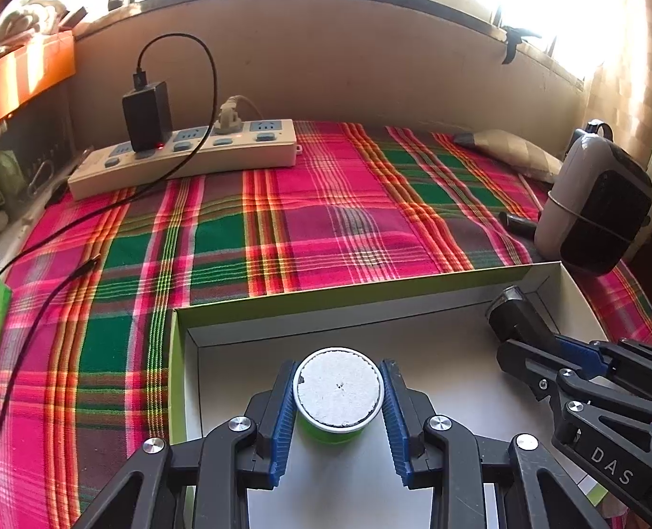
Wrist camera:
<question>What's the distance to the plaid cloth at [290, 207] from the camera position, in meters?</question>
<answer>0.220 m.</answer>
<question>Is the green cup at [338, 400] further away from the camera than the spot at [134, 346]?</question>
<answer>No.</answer>
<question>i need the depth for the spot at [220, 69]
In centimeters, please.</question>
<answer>32.1 cm.</answer>
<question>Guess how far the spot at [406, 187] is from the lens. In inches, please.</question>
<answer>10.5 in.</answer>
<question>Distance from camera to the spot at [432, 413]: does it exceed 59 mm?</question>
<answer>Yes.</answer>
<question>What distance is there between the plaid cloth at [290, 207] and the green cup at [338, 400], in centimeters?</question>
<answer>15.7 cm.</answer>
